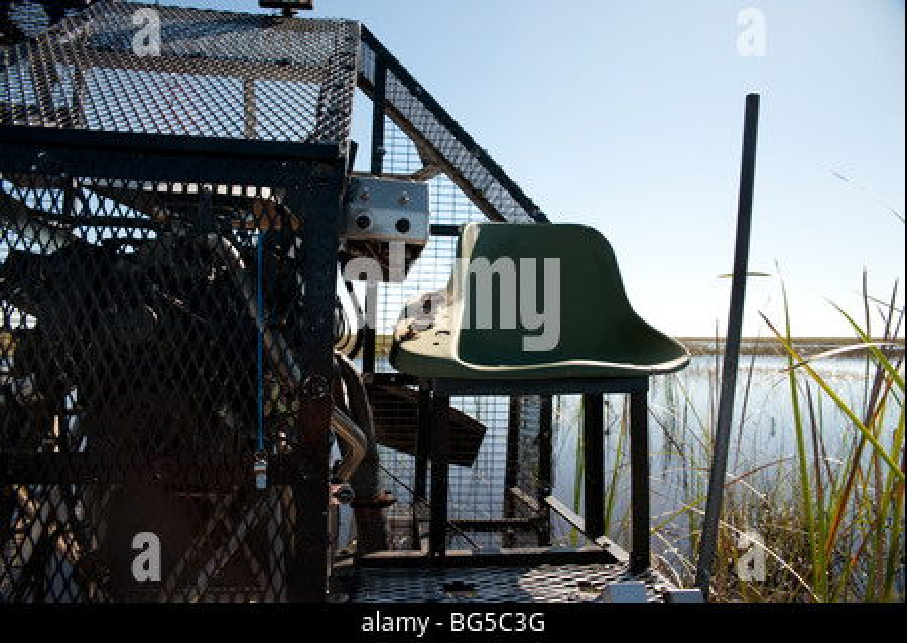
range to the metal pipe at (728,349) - 1051 mm
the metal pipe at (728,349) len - 691 mm
